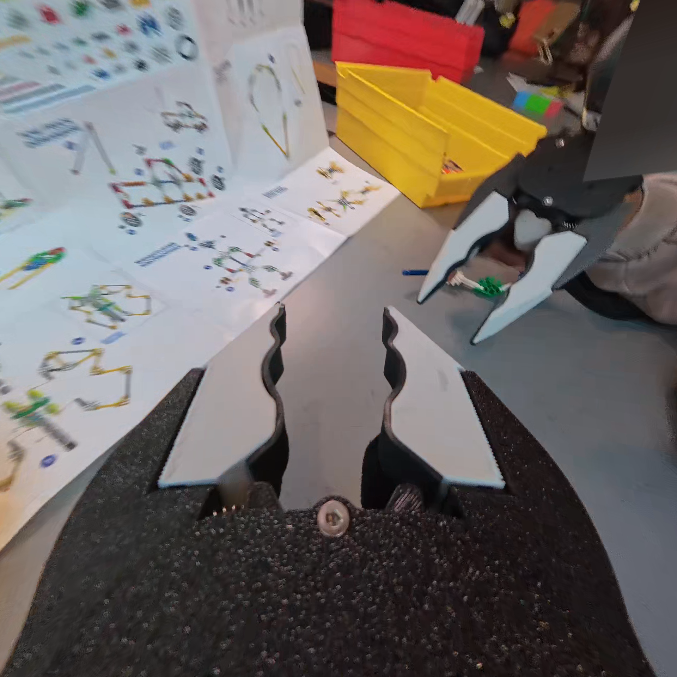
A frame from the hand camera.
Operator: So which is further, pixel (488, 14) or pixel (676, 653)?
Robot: Pixel (488, 14)
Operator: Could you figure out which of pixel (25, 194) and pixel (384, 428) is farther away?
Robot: Pixel (25, 194)
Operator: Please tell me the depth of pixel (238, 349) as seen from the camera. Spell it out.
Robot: Ten centimetres
